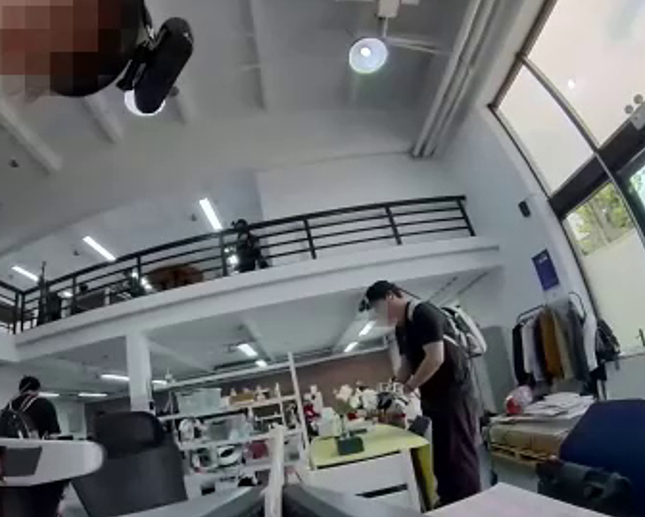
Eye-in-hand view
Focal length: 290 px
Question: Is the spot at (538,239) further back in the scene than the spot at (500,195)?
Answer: No

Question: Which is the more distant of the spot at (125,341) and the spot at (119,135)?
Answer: The spot at (119,135)

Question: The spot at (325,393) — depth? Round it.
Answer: 24 ft

